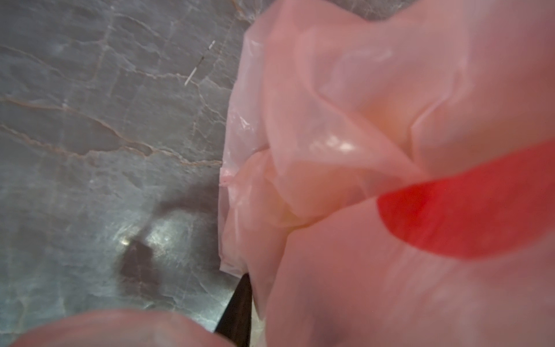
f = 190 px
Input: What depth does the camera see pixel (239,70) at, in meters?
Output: 0.099 m
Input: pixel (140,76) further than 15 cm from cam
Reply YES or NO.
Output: NO
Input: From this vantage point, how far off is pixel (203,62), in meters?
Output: 0.095 m
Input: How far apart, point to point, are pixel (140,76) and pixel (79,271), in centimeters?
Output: 8.8 cm
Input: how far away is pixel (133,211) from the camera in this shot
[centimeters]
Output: 9.3 cm
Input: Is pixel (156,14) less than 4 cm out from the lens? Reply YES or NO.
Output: NO
